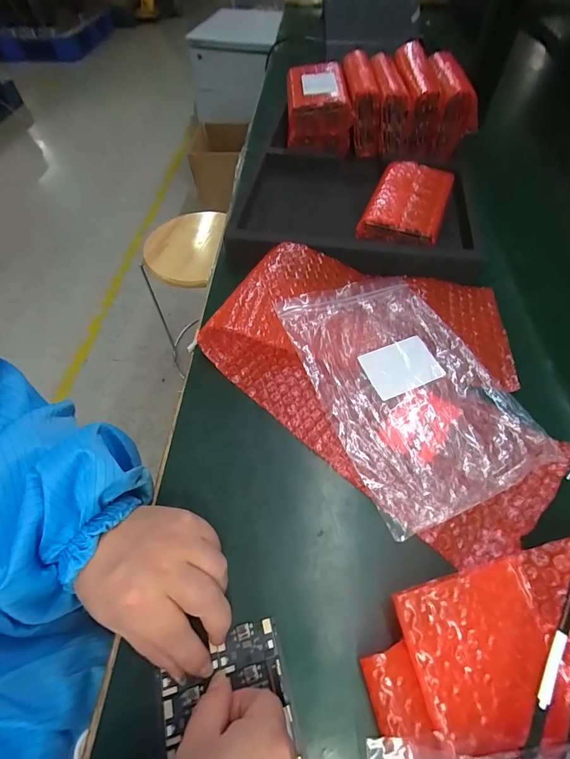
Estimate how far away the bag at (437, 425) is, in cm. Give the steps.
Endpoints: (353, 283), (476, 506)
Actual span ~ 23.3 cm
Span in the image = sqrt((476 - 353)**2 + (506 - 283)**2) = 255 px
Focal length ~ 360 px
Depth = focal length * actual span / span in the image = 360 * 23.3 / 255 = 32.9 cm
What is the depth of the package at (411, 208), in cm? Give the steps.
Endpoints: (416, 163), (394, 242)
Actual span ~ 10.3 cm
Span in the image = sqrt((416 - 394)**2 + (242 - 163)**2) = 82 px
Depth = focal length * actual span / span in the image = 360 * 10.3 / 82 = 45.2 cm
